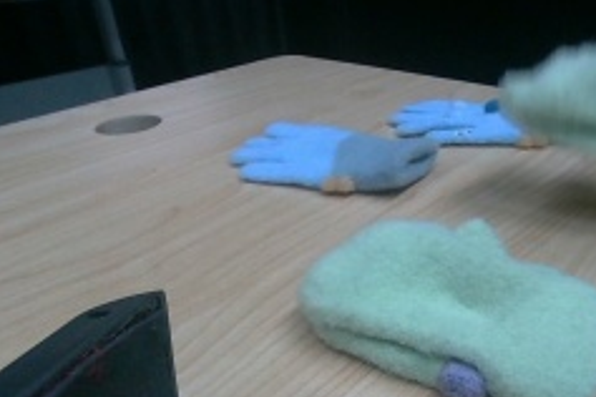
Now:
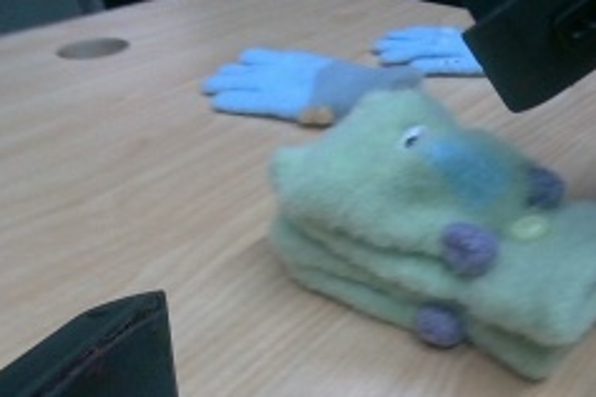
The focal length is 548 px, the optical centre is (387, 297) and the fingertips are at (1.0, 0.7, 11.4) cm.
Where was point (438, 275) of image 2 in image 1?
[459, 334]
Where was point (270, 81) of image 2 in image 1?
[294, 153]
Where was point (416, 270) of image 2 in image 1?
[437, 329]
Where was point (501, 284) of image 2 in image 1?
[518, 344]
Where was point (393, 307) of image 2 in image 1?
[417, 366]
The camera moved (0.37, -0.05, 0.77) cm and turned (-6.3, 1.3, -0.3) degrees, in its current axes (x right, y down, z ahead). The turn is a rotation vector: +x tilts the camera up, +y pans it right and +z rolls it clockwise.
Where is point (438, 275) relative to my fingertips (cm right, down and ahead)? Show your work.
Match in image 1: (459, 334)
Lens distortion: small
Without the rotation = (459, 334) rotated by (6.3, -1.3, 0.3) degrees = (446, 274)
Parallax in x = 446 - 438 = 8 px, too small to triangulate
Estimated depth: about 16.8 cm
Right of the camera = (x - centre x) * depth / focal length = (438 - 387) * 16.8 / 548 = 1.6 cm
Down from the camera = (y - centre y) * depth / focal length = (275 - 297) * 16.8 / 548 = -0.7 cm
Offset = (right, down, depth) - fingertips = (1.6, -0.7, 16.8) - (1.0, 0.7, 11.4) = (0.6, -1.4, 5.4) cm
Between the fingers? no
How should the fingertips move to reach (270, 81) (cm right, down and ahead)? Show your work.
Match in image 1: (294, 153)
Lens distortion: small
Without the rotation = (294, 153) rotated by (6.3, -1.3, 0.3) degrees = (278, 85)
Parallax in x = 278 - 270 = 8 px, too small to triangulate
Estimated depth: about 31.9 cm
Right of the camera = (x - centre x) * depth / focal length = (270 - 387) * 31.9 / 548 = -6.8 cm
Down from the camera = (y - centre y) * depth / focal length = (81 - 297) * 31.9 / 548 = -12.6 cm
Offset = (right, down, depth) - fingertips = (-6.8, -12.6, 31.9) - (1.0, 0.7, 11.4) = (-7.8, -13.3, 20.5) cm
Between the fingers? no
